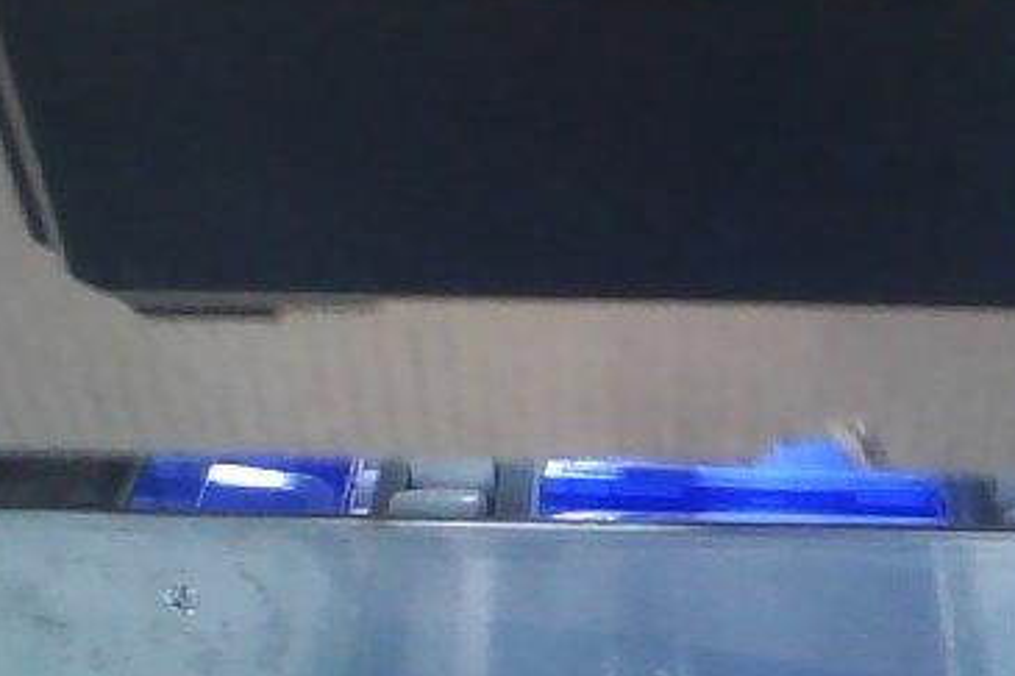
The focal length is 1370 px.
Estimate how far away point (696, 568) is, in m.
0.300
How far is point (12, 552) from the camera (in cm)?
30.7
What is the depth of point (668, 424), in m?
0.257
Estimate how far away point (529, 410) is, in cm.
25.7
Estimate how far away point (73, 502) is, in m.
0.304
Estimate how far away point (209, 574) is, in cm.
31.0
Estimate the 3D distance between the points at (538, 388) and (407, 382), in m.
0.024
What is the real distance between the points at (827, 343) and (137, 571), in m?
0.171
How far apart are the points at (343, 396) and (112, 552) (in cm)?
9.1
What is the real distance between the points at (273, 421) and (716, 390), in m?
0.084
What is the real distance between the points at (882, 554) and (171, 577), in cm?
16.0
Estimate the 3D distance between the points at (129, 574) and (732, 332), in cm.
16.0
